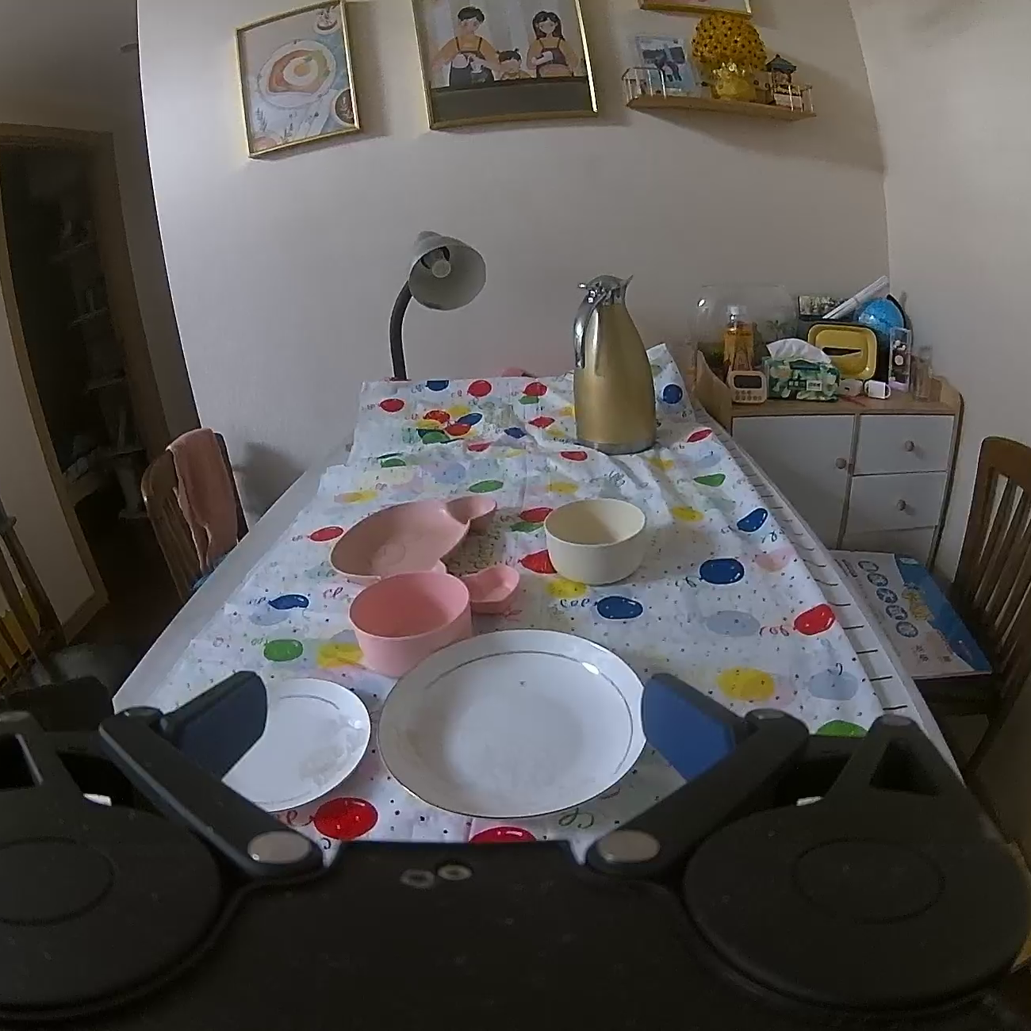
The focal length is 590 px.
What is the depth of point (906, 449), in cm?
96.8
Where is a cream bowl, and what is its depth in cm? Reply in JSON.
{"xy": [611, 553], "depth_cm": 57.9}
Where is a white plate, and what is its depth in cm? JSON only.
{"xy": [510, 725], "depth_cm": 44.8}
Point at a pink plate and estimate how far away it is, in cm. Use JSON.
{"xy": [400, 538], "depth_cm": 76.0}
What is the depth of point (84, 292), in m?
2.573
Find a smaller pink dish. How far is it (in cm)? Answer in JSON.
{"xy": [404, 617], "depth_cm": 57.4}
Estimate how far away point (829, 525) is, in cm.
107.2
